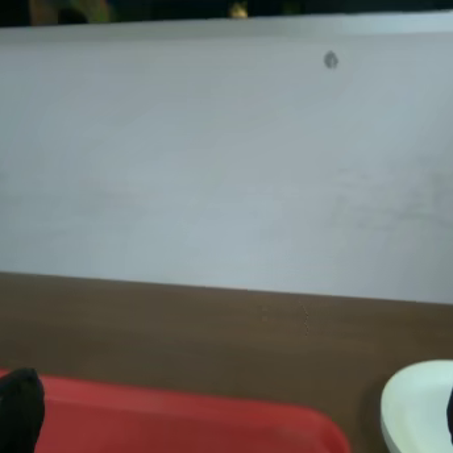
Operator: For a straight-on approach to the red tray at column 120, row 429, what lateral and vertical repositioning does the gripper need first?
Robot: 4.5 inches to the left and 10.0 inches down to line up with the red tray.
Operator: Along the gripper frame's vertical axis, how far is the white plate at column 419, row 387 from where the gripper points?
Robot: In the tool frame, the vertical correction needed to align with the white plate at column 419, row 387 is 9.6 inches down.
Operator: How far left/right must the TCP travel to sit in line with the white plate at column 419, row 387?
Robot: 6.8 inches to the right, more or less.
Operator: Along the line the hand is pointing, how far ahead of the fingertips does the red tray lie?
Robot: About 8.3 inches along the axis.
